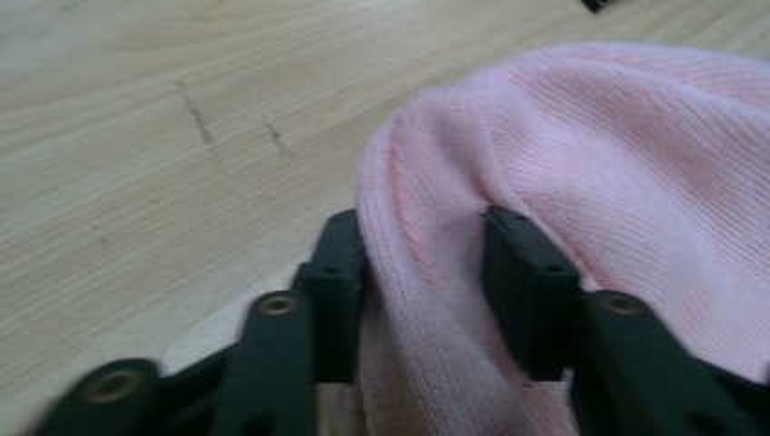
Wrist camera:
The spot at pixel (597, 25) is 0.0 in above the tabletop.
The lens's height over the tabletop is 4.9 in.
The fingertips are 0.6 in off the tabletop.
